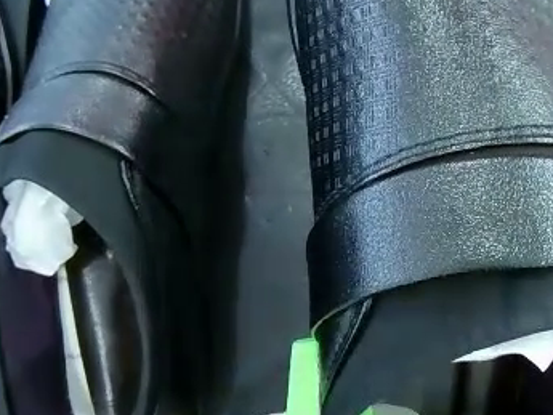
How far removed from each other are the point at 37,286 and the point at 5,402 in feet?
0.15

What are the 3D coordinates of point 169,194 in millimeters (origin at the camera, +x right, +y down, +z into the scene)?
(-34, -4, 184)

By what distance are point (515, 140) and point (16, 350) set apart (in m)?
0.18

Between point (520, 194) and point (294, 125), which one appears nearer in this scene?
point (520, 194)

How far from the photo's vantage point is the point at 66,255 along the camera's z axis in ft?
0.66

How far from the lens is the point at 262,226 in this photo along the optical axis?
24.2 centimetres

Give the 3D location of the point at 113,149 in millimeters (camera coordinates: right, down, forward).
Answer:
(-49, -17, 169)

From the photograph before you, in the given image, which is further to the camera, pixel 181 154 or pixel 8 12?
pixel 8 12

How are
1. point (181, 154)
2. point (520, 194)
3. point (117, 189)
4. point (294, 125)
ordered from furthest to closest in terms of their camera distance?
point (294, 125)
point (181, 154)
point (117, 189)
point (520, 194)

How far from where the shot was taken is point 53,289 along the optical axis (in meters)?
0.21

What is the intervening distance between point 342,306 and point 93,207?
89mm

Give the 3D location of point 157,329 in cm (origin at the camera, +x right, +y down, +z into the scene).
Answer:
(-3.8, 3.8, 17.8)

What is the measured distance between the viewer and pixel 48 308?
0.21 metres

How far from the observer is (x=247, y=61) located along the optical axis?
0.24 metres

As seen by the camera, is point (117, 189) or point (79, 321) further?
point (79, 321)

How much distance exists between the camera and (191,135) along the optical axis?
19.7 centimetres

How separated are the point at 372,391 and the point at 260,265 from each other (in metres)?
0.14

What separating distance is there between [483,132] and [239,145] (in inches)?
5.84

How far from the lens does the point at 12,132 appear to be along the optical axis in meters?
0.17

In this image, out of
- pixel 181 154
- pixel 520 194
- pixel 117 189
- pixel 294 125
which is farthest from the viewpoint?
pixel 294 125

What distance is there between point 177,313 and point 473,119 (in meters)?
0.12

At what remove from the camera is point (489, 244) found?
0.10m

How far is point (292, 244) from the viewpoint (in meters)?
0.24
